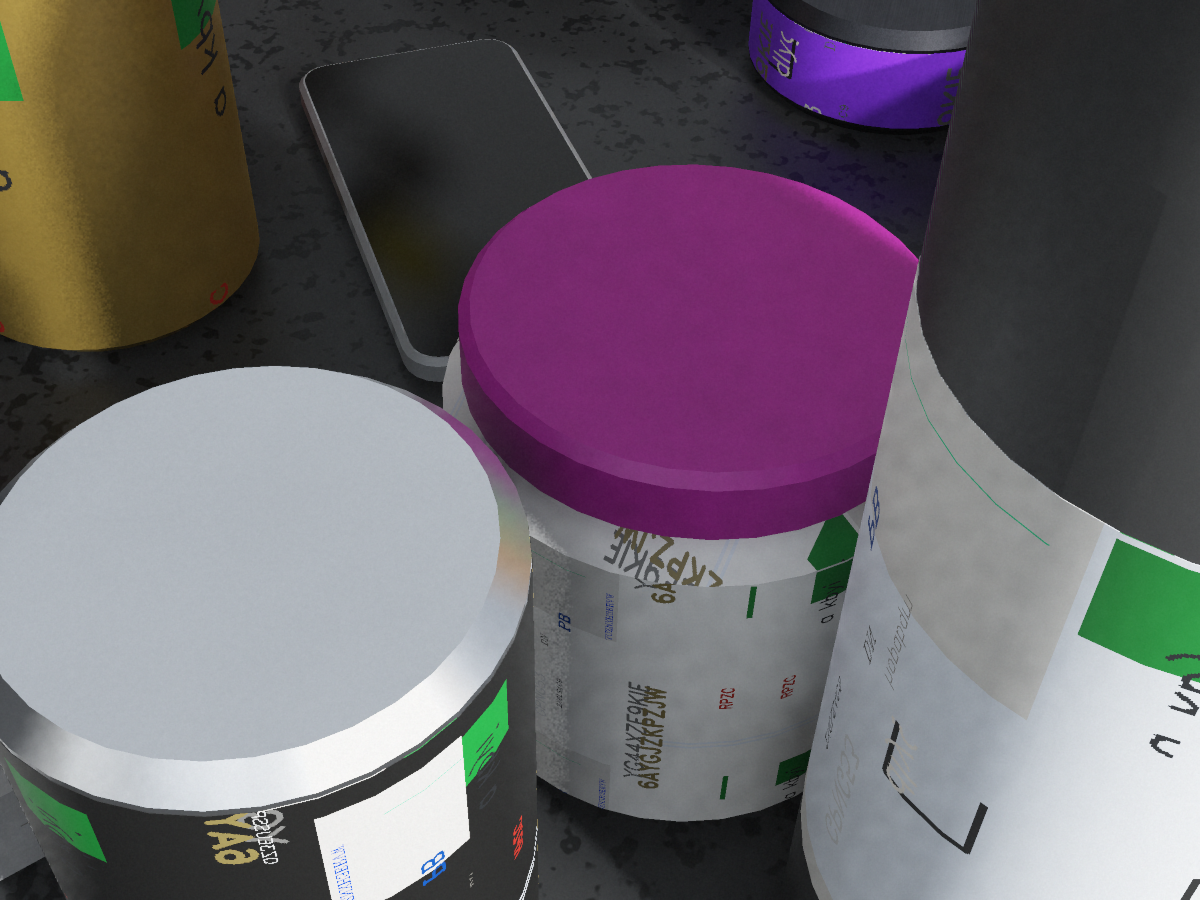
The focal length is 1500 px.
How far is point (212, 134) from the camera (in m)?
0.357
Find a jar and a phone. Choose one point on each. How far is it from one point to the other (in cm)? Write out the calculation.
Jar: at (683, 466), depth: about 22.3 cm
Phone: at (434, 173), depth: about 42.1 cm
Gap across the image: about 9.9 cm
Depth gap = 42.1 - 22.3 = 19.8 cm
Total distance = sqrt(gap across the image^2 + depth gap^2) = sqrt(9.9^2 + 19.8^2) = 22.1 cm
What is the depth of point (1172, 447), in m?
0.134
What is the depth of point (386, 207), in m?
0.410
